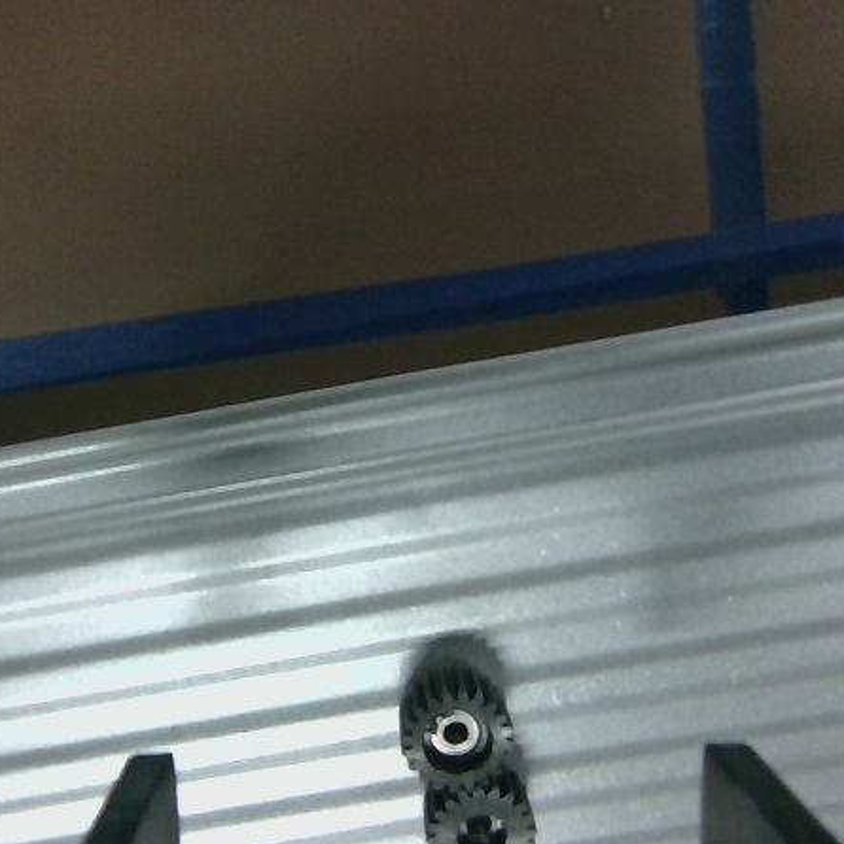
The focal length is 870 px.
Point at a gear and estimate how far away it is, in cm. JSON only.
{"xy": [481, 831], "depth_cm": 17.5}
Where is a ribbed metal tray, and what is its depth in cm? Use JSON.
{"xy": [695, 525], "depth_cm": 17.2}
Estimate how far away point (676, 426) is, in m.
0.168
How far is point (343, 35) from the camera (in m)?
0.159
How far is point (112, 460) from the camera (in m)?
0.168
